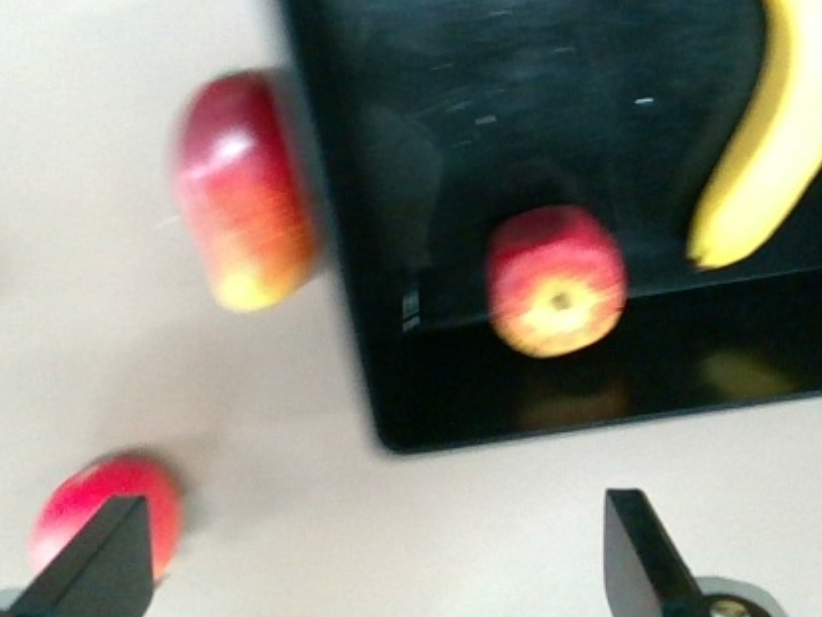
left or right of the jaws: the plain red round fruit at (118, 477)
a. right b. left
b
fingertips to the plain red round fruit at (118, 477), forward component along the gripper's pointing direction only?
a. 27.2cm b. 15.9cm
a
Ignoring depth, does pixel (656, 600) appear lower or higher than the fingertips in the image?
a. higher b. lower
b
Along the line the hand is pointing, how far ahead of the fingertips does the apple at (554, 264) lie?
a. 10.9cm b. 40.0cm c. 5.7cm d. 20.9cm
d
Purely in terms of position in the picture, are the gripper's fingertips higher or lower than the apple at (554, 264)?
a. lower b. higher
a
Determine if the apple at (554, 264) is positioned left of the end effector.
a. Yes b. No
b
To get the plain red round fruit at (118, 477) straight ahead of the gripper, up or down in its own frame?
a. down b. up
a
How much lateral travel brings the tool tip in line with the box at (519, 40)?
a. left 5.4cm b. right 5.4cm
b
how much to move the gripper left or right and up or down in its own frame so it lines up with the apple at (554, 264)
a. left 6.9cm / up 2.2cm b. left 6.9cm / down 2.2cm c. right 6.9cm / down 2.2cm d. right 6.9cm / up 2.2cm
d
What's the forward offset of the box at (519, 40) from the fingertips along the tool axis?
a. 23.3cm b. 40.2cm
a
